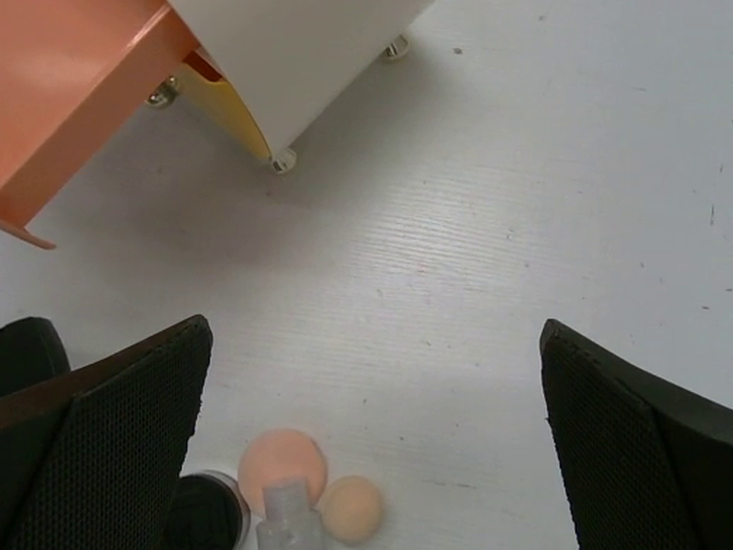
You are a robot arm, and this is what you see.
As far as I can tell, pixel (95, 112) is 0.237 meters from the camera.
Looking at pixel (159, 298) and pixel (113, 529), what sits nearer the lens is pixel (113, 529).
Pixel (120, 134) is at a depth of 0.448 meters.
The depth at pixel (183, 412) is 0.136 meters.
